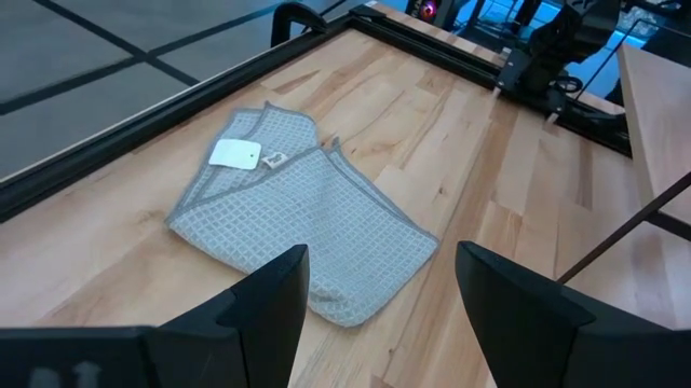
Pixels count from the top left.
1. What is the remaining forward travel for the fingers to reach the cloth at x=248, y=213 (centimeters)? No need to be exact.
19
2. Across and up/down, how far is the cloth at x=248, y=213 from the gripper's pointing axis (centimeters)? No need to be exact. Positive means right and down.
[-10, 6]
